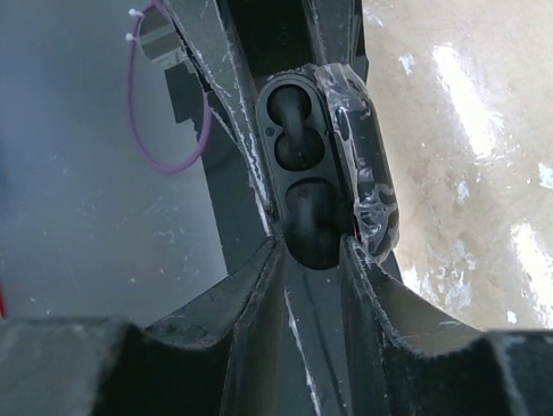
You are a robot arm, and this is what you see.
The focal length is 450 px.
Straight-line distance, the point at 527,107 to the plastic-wrapped lid located at 358,170: 31 centimetres.
The glossy black earbud located at 308,209 appears at a camera distance of 14 centimetres.
When the point at 396,161 and the case located at 270,155 are compared by distance to the camera, the closer is the case located at 270,155.
Relative to the camera, the point at 336,414 is deeper than the plastic-wrapped lid located at 358,170 by 24 centimetres.
Seen from the camera, the point at 42,65 lies further off than the point at 527,107 by about 19 centimetres.
Of the point at 541,218 and the point at 422,76, the one in front from the camera's view is the point at 541,218.
The point at 36,267 is at a depth of 50 centimetres.
